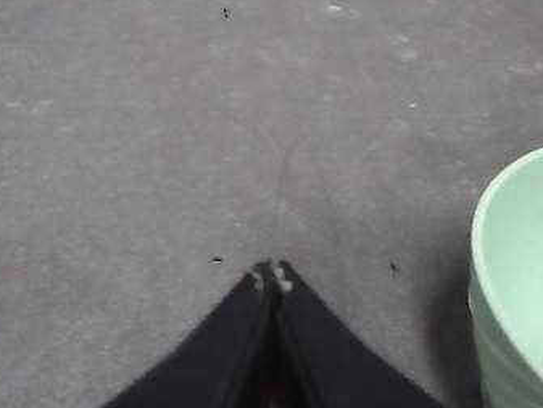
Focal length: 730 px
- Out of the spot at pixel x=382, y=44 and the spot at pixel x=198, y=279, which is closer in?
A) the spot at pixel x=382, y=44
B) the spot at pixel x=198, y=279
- B
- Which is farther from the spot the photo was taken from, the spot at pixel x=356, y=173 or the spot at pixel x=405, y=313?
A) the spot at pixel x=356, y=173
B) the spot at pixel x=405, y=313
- A
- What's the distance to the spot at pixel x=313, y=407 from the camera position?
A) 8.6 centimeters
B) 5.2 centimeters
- A
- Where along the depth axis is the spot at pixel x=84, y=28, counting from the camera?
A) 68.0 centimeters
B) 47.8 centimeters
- B
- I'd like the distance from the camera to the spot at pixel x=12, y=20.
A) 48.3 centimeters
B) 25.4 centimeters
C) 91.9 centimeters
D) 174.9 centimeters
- A
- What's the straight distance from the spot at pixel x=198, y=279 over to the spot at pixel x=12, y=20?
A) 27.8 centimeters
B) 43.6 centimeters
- A
